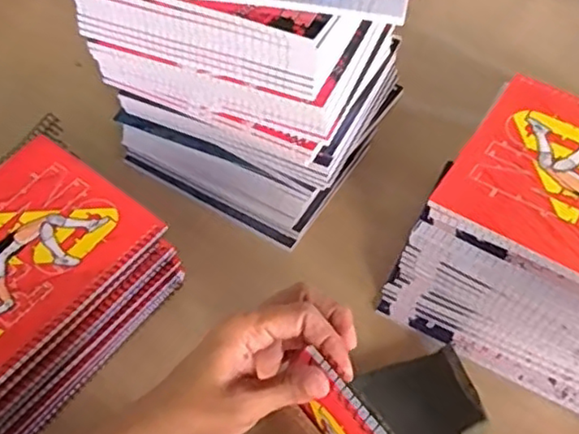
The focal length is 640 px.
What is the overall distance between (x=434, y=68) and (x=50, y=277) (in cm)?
49.3

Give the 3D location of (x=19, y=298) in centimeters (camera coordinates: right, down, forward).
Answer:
(-19.5, 5.9, 44.5)

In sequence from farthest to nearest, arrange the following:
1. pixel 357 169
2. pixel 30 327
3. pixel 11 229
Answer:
pixel 357 169 > pixel 11 229 > pixel 30 327

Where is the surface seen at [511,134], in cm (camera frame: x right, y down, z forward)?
(16.1, -6.0, 48.9)

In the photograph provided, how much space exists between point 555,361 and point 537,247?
118mm

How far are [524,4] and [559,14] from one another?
41 mm

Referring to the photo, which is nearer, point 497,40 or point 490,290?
point 490,290

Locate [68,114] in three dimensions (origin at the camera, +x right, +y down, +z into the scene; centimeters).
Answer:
(-25.4, -11.7, 72.1)

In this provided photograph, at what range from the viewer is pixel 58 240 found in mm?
475

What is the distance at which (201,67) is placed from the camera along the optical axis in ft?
1.538

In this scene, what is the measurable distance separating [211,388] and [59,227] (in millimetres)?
210

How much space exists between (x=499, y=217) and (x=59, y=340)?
0.319 meters

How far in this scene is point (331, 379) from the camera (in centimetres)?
34.1

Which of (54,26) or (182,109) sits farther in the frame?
(54,26)

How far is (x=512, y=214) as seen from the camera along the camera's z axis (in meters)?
0.451

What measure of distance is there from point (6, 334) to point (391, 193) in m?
0.386

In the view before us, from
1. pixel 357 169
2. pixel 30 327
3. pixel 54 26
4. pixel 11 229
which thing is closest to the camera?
pixel 30 327

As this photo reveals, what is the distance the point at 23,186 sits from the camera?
50.3cm

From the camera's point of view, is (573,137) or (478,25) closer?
(573,137)

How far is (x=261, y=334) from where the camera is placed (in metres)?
0.357

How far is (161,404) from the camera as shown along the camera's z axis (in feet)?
1.145

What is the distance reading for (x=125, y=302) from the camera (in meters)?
0.490

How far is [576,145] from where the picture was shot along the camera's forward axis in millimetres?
485
